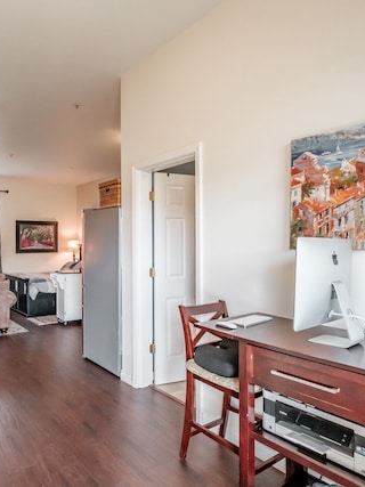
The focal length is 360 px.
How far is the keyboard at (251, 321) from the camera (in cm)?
203.7
